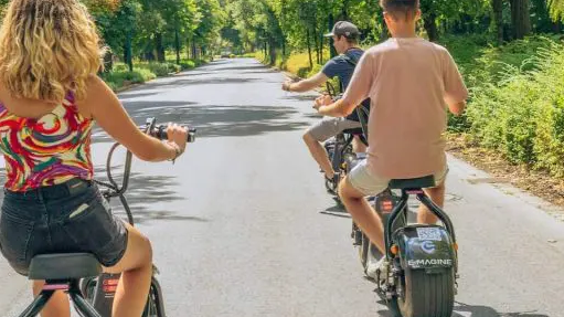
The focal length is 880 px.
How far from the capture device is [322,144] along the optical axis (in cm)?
999

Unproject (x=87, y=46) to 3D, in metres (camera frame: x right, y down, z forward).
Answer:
(-0.68, -0.39, 3.09)

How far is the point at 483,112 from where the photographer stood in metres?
13.9

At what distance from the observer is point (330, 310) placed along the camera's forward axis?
5.61 metres

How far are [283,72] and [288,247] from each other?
174 feet

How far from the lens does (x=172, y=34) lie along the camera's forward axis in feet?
246

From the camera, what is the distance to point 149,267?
3630 millimetres

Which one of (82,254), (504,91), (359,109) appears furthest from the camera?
(504,91)

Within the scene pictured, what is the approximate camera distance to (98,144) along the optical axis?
1748 cm

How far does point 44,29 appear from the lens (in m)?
3.00

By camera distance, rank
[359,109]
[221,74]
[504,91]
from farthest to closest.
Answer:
[221,74], [504,91], [359,109]

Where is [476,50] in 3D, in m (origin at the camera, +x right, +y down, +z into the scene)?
(4.35, -2.42, 20.14)

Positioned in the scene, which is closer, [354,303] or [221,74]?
[354,303]

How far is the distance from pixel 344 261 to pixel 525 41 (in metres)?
11.3

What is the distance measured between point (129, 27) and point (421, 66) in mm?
43365

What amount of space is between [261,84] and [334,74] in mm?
34912

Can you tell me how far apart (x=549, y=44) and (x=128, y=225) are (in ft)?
47.1

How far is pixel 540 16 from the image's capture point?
4772 centimetres

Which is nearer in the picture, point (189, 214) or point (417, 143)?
point (417, 143)

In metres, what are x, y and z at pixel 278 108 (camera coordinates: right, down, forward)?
(-0.11, -1.46, 26.24)

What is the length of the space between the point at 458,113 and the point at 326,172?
453 centimetres

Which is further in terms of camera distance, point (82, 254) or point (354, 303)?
point (354, 303)

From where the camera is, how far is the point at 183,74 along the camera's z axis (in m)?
69.1
